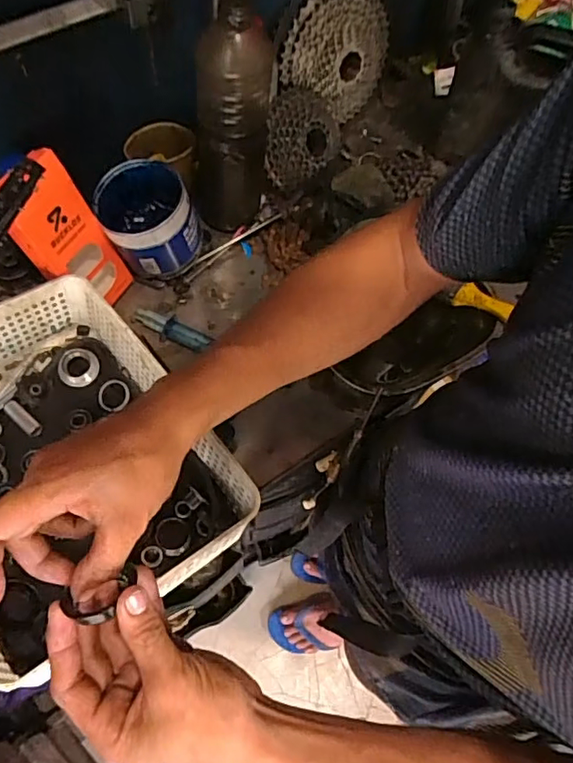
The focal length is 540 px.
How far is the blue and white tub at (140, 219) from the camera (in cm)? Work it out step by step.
Endpoints: (117, 165), (181, 274)
Real size ≈ 15.0 cm
Size in pixels = √((181 - 117)² + (274 - 165)²) = 126 px
Distance from the camera = focal length × real size / size in pixels = 540 × 15.0 / 126 = 64.3 cm
